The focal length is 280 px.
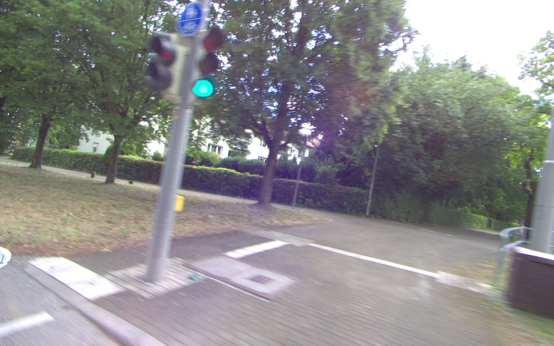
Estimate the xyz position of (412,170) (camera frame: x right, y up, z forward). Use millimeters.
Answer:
(6890, 490, 14623)

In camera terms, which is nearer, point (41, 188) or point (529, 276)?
point (529, 276)

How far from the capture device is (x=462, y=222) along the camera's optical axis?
26.9m

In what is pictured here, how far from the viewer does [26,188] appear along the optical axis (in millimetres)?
8279

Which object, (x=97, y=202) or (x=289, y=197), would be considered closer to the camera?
(x=97, y=202)

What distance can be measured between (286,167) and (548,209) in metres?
12.6

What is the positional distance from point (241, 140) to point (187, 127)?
35.6ft

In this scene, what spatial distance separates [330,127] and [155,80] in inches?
259

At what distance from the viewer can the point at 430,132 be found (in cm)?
1675

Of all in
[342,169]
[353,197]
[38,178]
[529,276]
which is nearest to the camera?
[529,276]

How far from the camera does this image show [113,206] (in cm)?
752

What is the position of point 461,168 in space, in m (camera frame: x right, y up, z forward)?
(11.11, 0.74, 17.27)

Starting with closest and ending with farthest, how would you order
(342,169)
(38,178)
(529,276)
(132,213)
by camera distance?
(529,276) < (132,213) < (38,178) < (342,169)

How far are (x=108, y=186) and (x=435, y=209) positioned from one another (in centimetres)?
2112

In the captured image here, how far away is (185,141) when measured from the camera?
11.7 feet

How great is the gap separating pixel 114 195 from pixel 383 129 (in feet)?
28.7

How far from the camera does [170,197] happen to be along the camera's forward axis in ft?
11.6

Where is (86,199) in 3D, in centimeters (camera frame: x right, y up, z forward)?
(-530, -48, 785)

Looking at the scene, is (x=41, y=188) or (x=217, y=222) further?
(x=41, y=188)

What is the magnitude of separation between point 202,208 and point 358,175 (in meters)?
12.2

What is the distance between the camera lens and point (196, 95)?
335 cm

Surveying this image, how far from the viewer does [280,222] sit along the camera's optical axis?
956 cm

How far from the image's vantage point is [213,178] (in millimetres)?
17927
